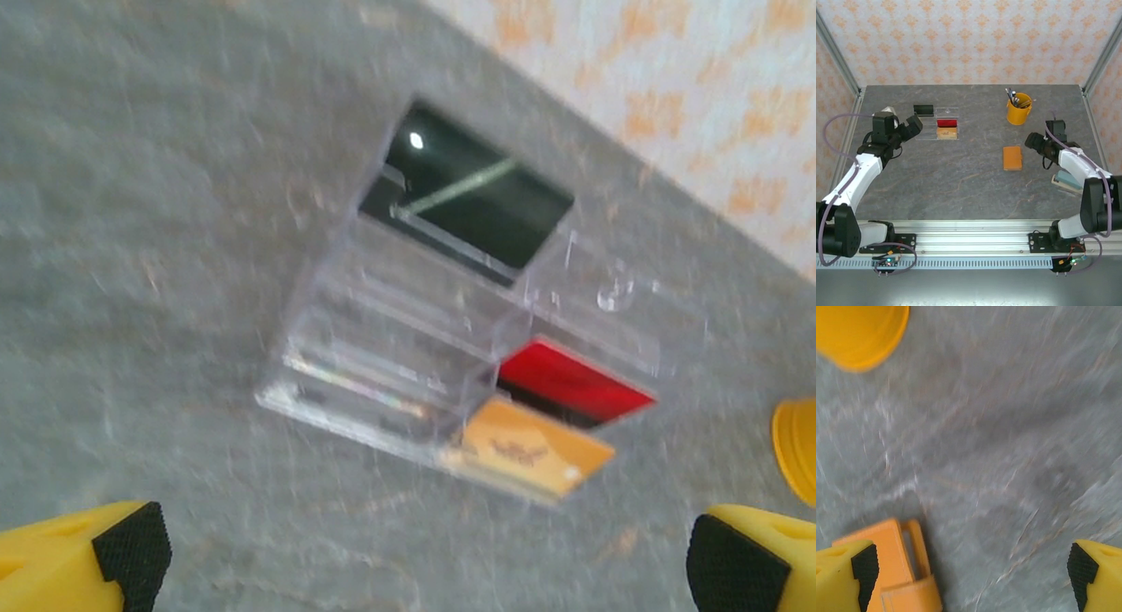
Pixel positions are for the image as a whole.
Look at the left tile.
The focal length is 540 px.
Input: Is it a move to the right to line the TCP up with the tan printed card seen at (535,451)?
(a) No
(b) Yes
Output: b
Input: Compute the lateral displacement of the red card seen at (581,386) from the center of the fingertips.
(a) right 80mm
(b) left 80mm
Output: a
Input: By how much should the gripper move forward to bring its tips level with the tan printed card seen at (535,451)?
(a) 305mm
(b) 165mm
(c) 565mm
Output: b
Input: Advance the TCP 300mm along its approach direction: would it remain short of the red card seen at (581,386)?
(a) Yes
(b) No
Output: b
